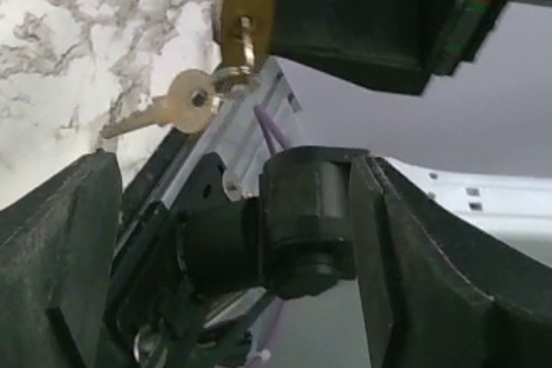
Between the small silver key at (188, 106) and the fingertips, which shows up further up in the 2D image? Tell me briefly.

The small silver key at (188, 106) is further up in the 2D image.

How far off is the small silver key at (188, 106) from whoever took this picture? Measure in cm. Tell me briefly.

Its depth is about 19.2 centimeters.

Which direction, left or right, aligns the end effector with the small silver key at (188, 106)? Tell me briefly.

From what I can see, left.

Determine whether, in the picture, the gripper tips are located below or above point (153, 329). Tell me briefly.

The gripper tips appear above point (153, 329) in the picture.

